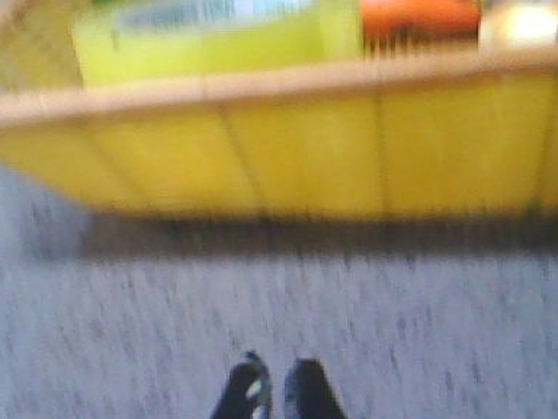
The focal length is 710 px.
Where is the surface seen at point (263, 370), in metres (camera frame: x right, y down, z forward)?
(-0.002, 0.024, 0.106)

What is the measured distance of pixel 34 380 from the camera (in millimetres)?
212

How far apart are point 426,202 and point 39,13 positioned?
7.88 inches

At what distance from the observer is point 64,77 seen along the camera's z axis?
1.041 ft

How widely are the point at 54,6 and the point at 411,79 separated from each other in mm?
216

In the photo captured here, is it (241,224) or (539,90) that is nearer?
(539,90)

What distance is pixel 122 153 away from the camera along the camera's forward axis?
9.02 inches

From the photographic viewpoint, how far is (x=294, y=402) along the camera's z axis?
0.10m

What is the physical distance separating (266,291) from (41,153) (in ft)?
0.29

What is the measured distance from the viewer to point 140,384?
20.5 centimetres

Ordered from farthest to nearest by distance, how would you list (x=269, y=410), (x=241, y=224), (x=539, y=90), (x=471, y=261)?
(x=241, y=224) > (x=471, y=261) > (x=539, y=90) > (x=269, y=410)

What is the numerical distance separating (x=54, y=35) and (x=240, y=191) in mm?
142

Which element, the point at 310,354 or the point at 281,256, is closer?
the point at 310,354

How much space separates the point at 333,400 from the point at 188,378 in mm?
114

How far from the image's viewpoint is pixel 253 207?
25.2 centimetres

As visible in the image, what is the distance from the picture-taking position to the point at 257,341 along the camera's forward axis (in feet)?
0.70

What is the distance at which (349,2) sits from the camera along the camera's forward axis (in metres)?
0.26

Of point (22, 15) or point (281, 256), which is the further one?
point (22, 15)

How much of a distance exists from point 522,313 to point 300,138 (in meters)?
0.08

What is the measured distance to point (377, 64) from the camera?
0.614 ft

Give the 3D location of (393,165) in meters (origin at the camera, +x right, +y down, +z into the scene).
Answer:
(0.035, -0.014, 0.221)

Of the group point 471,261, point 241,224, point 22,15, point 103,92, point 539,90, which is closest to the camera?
point 539,90

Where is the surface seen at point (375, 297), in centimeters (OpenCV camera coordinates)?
(3.0, 2.7, 22.2)
